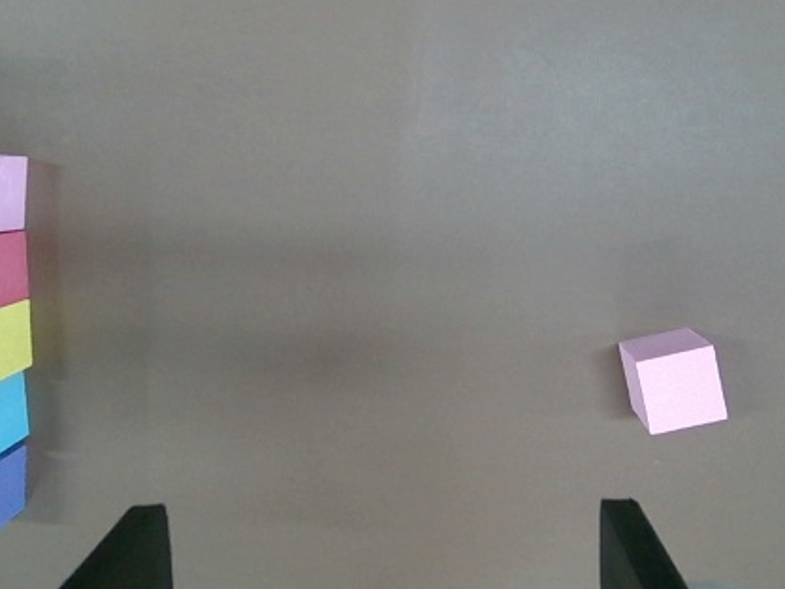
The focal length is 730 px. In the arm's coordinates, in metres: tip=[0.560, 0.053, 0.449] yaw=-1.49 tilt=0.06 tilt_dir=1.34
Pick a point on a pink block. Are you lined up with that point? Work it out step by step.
Pink block: pixel (674, 382)
Spot straight below the gripper: (447, 267)
Offset right in the picture ≈ 0.176 m
Offset up in the picture ≈ -0.083 m
Picture right, in the arm's axes = (cos(yaw), sin(yaw)) = (cos(-1.49), sin(-1.49)) = (0.081, -0.997)
Picture up, in the arm's axes = (-sin(yaw), cos(yaw)) = (0.997, 0.081)
Move = offset right × picture right + offset up × picture up = 0.176 × (0.081, -0.997) + (-0.083) × (0.997, 0.081) = (-0.068, -0.182) m
New position = tip + move = (0.560, 0.053) + (-0.068, -0.182) = (0.492, -0.129) m
Length of the move = √((-0.068)² + (-0.182)²) = 0.194 m
Lined up (within 0.02 m)? 0.194 ≥ 0.02, so no
